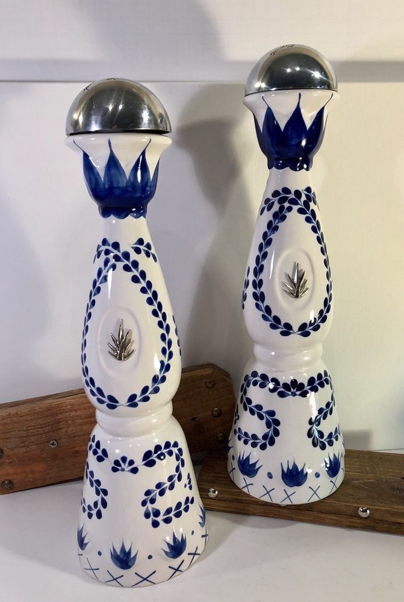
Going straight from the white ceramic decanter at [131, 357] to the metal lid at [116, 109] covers 16.3 cm.
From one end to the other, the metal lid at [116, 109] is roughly 6.1 cm.
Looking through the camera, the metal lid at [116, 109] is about 54.2 cm away.
